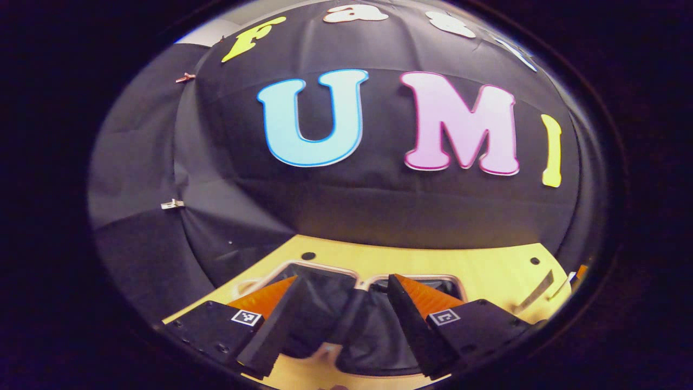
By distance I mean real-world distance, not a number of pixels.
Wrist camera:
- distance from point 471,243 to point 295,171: 61.3 cm
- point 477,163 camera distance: 32.7 cm
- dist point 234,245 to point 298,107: 63.6 cm
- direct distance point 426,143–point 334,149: 21.8 cm
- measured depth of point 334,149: 40.5 cm
